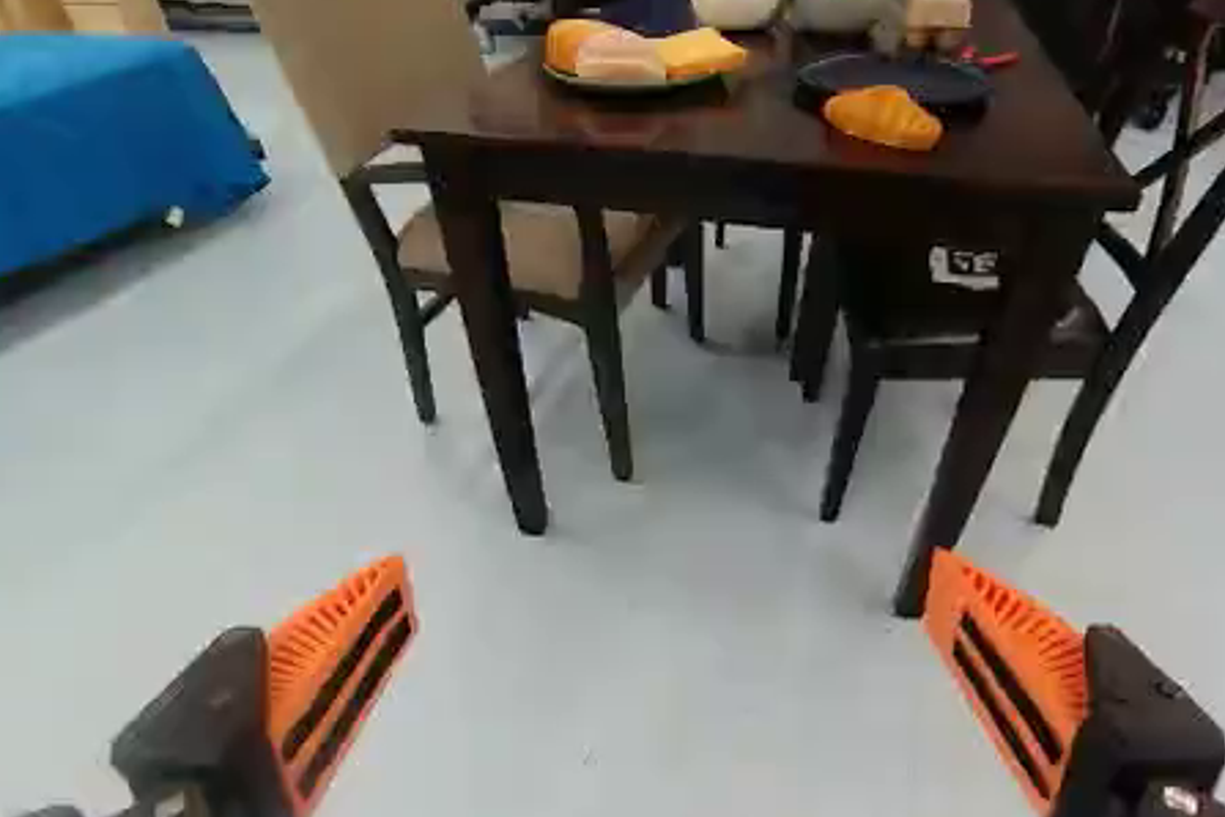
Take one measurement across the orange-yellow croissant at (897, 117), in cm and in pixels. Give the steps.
True size ≈ 12.5 cm
Endpoints: (820, 107), (942, 124)
Size in the image = √((942 - 820)² + (124 - 107)²) = 123 px
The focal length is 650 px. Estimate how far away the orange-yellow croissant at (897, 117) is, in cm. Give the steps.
Distance from the camera = focal length × true size / size in the image = 650 × 12.5 / 123 = 66.1 cm
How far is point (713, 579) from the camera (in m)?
1.061
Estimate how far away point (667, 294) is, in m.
1.739
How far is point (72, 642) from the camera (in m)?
0.983
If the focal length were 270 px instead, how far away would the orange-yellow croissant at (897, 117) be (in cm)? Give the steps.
Distance from the camera = focal length × true size / size in the image = 270 × 12.5 / 123 = 27.4 cm
